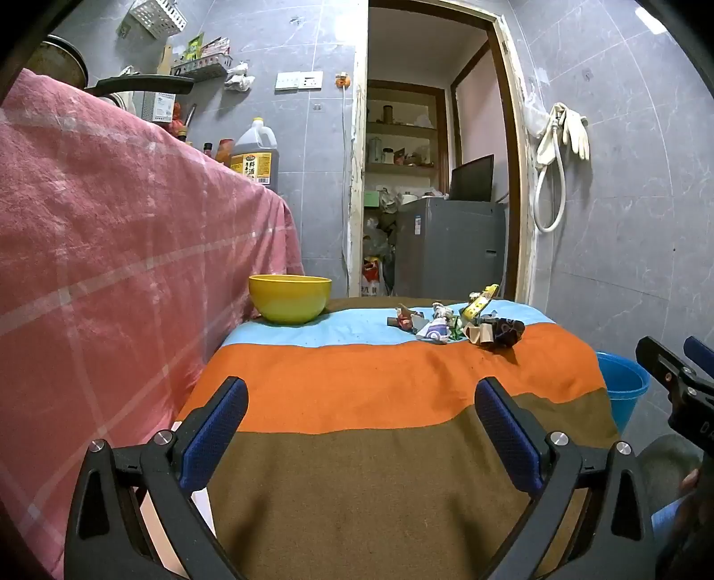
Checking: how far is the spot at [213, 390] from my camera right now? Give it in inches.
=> It's 9.0 inches away.
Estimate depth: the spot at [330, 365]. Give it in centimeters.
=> I'd say 27.7 centimeters.
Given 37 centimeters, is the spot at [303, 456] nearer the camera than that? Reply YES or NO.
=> YES.
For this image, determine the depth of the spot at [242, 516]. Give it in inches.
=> I'd estimate 4.1 inches.
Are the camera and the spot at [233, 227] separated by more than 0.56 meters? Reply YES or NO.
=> NO.
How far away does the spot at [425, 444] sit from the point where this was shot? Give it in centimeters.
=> Its depth is about 17.5 centimeters.
